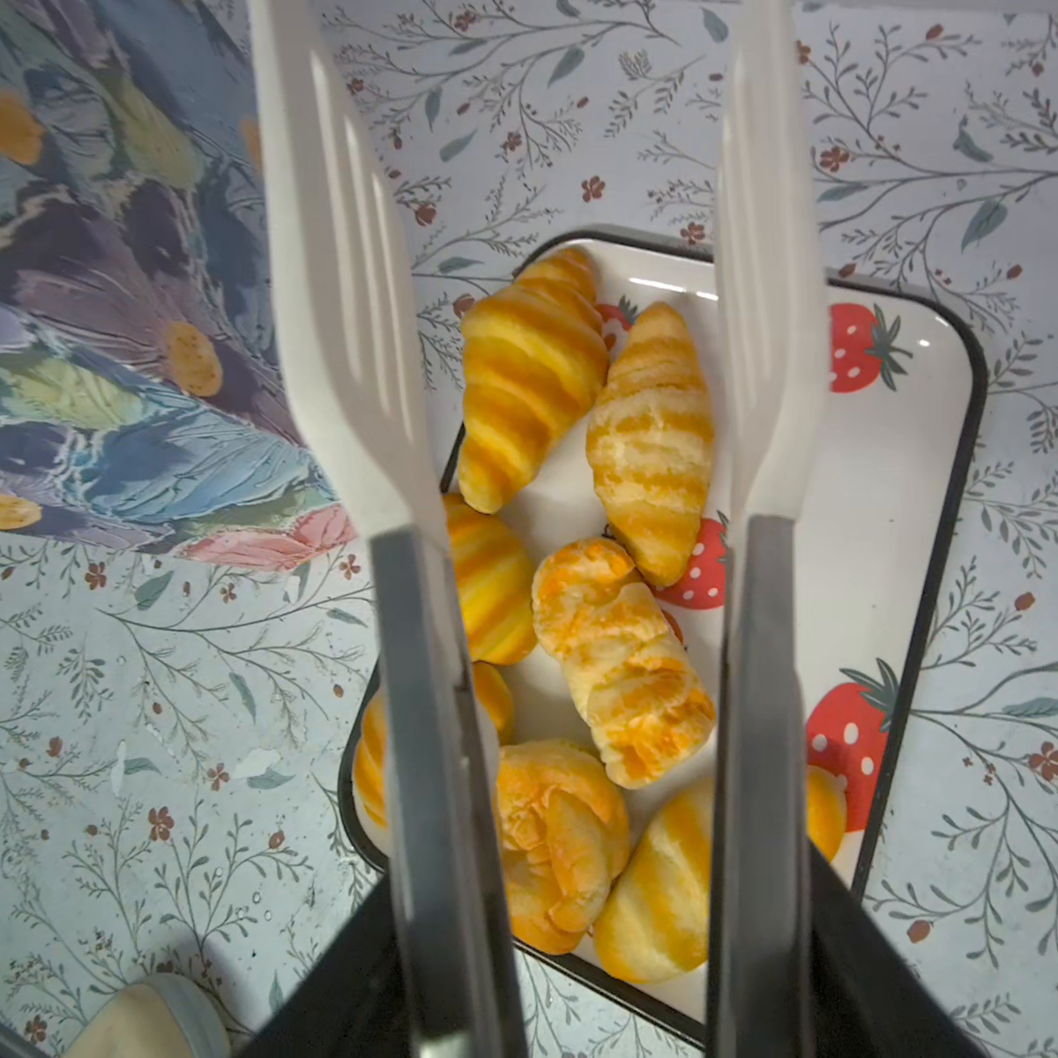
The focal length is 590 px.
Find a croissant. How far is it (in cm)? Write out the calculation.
Pixel: (538, 358)
Edge pixels: (532, 480), (537, 262)
Apparent size = √((537 - 532)² + (480 - 262)²) = 218 px
Real size ≈ 11.5 cm
Distance = focal length × real size / apparent size = 590 × 11.5 / 218 = 31.1 cm
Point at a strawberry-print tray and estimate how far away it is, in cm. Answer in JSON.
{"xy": [908, 372], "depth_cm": 31.5}
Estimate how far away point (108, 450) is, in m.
0.22
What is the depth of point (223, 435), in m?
0.24
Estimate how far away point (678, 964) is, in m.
0.26
